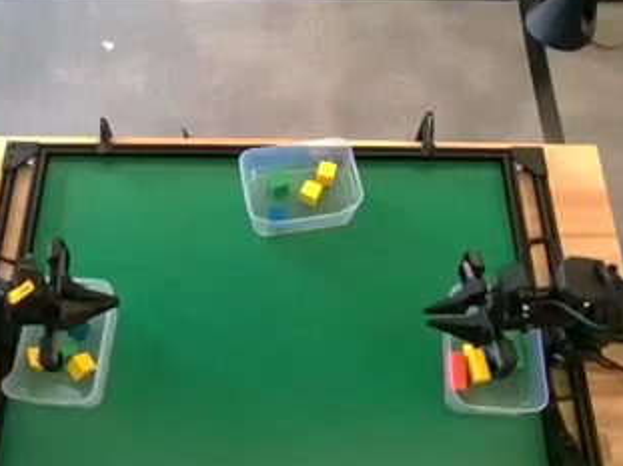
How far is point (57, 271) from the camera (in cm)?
89.1
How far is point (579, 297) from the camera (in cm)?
78.1
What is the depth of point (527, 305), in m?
0.793
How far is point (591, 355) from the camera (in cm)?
92.5
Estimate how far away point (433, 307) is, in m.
0.870
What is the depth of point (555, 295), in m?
0.819
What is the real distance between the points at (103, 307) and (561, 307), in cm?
60.4
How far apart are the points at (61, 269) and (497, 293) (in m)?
0.600
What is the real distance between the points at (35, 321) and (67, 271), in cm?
9.9
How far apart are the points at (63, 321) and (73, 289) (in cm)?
4.9
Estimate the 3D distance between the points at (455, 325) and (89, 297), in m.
0.496
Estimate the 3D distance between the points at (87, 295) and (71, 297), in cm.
2.2
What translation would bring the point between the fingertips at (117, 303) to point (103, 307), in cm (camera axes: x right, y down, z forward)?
-1.6, 0.4, -1.3
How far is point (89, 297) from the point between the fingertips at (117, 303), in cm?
3.9
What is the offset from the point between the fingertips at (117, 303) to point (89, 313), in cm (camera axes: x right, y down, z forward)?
-3.7, 1.3, -0.8
